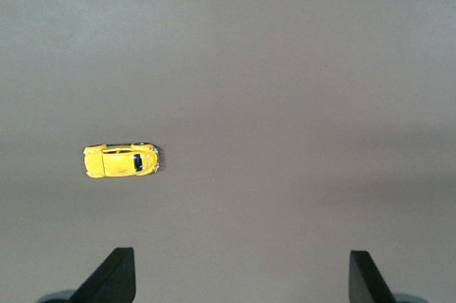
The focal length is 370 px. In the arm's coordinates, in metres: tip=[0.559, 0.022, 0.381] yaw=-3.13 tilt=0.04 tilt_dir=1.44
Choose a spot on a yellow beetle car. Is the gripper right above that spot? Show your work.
Yellow beetle car: at (106, 160)
Spot straight below the gripper: (260, 126)
Offset right in the image ≈ -0.217 m
Offset up in the image ≈ -0.042 m
Image right, in the arm's axes = (cos(yaw), sin(yaw)) = (cos(-3.13), sin(-3.13)) = (-1.000, -0.012)
Image up, in the arm's axes = (-sin(yaw), cos(yaw)) = (0.012, -1.000)
Move = offset right × image right + offset up × image up = -0.217 × (-1.000, -0.012) + (-0.042) × (0.012, -1.000) = (0.216, 0.045) m
Goal = tip + move = (0.559, 0.022) + (0.216, 0.045) = (0.775, 0.067) m
Length of the move = √(0.216² + 0.045²) = 0.221 m
Lined up (within 0.02 m)? 0.221 ≥ 0.02, so no
